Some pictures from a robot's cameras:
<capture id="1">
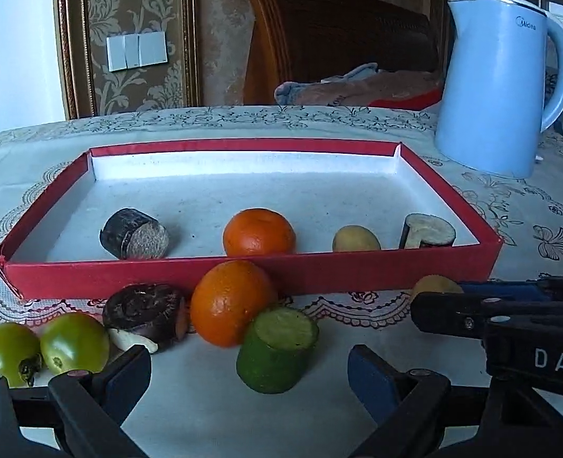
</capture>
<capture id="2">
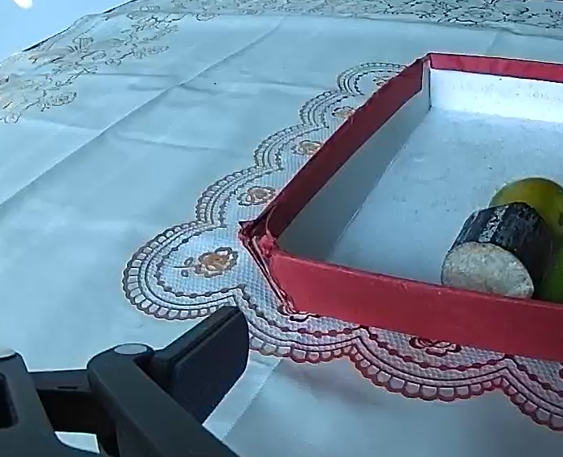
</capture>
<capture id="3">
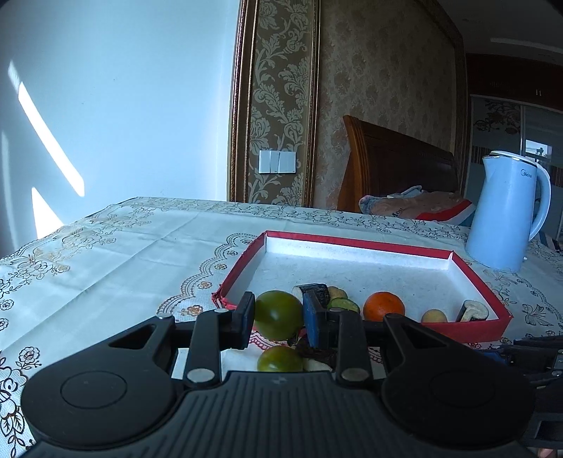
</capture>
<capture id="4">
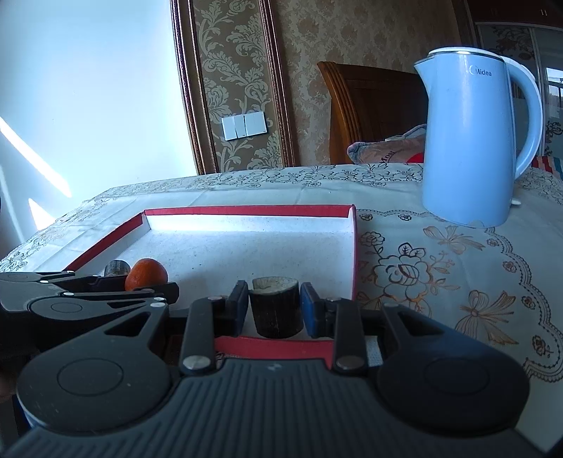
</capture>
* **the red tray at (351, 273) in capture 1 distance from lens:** 8.7 inches
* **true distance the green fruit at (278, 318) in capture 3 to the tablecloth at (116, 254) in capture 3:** 13.5 inches
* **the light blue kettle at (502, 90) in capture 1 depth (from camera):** 16.1 inches
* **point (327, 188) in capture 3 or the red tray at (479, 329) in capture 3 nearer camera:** The red tray at (479, 329) in capture 3
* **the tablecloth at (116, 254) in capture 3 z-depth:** 14.3 inches
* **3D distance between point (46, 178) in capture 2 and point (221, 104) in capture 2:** 5.0 inches
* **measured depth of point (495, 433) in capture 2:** 6.5 inches
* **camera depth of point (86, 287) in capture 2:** 9.9 inches
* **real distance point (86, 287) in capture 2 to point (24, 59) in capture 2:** 16.9 inches
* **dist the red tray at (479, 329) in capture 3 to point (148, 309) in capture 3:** 13.8 inches
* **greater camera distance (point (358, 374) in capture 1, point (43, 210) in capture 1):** Point (43, 210) in capture 1
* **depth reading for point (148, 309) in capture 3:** 10.0 inches
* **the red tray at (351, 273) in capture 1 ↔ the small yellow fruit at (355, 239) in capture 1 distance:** 1.0 inches
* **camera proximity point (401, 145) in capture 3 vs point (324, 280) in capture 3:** Point (324, 280) in capture 3
